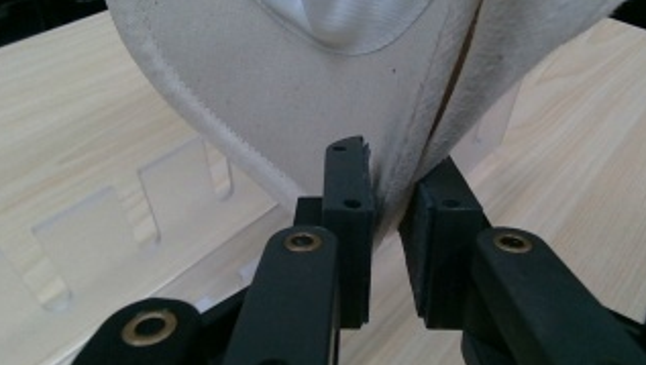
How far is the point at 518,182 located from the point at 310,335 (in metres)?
0.23

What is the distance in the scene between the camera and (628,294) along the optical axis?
0.650 ft

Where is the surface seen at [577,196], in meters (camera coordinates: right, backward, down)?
(0.144, -0.239, 0.008)

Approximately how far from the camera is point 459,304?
0.282ft

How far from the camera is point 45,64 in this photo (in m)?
0.35

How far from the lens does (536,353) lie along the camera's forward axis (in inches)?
2.12

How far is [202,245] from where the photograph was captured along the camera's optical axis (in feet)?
0.72

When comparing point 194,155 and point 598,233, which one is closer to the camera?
point 194,155

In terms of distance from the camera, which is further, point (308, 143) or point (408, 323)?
point (408, 323)

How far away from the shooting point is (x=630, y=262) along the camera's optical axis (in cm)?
21.0

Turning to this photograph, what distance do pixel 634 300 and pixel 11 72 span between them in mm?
434

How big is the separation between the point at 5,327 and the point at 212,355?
0.14 meters

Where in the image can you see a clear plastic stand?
(76, 239)

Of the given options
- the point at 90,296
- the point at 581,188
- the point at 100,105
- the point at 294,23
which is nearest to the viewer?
the point at 294,23

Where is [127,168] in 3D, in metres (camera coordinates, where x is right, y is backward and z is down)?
(-0.117, -0.273, -0.009)

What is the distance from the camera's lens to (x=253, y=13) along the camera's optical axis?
0.17 meters

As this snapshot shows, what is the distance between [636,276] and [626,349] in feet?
0.64

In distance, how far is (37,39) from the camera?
0.38 metres

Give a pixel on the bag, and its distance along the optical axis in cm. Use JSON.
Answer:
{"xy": [259, 86], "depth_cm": 17.3}
